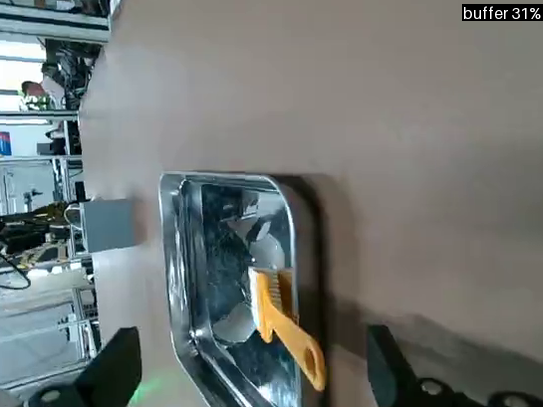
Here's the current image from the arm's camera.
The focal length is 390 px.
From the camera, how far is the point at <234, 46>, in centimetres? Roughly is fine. 28 centimetres.
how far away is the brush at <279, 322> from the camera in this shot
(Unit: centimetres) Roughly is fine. 21 centimetres.
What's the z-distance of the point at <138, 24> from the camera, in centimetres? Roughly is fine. 54 centimetres.
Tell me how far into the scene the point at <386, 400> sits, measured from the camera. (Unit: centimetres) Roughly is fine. 11 centimetres.
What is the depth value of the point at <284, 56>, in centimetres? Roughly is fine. 22 centimetres.
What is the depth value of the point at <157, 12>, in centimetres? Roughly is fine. 45 centimetres.
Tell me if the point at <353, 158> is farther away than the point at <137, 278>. No.
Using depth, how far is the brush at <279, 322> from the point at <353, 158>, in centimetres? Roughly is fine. 10 centimetres.
